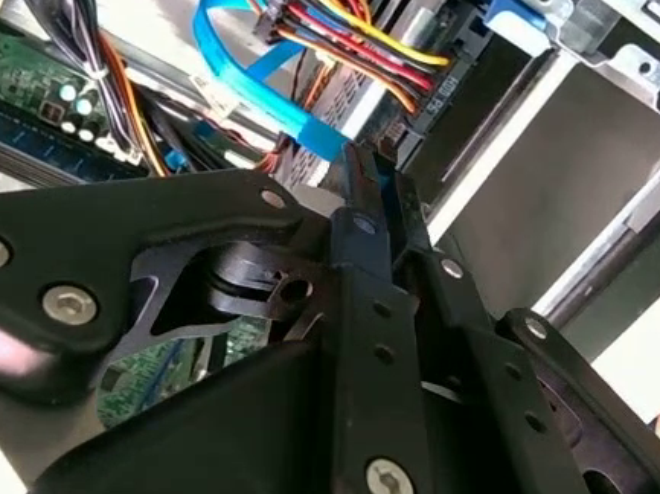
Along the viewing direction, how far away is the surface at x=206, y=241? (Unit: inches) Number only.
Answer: 3.9
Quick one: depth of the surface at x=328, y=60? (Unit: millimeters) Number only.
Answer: 234
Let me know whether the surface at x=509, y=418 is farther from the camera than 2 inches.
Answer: yes
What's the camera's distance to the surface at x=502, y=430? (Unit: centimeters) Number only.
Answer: 8.3
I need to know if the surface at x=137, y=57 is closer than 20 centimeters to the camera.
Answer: no
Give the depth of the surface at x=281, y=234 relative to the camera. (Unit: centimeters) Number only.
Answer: 11.1
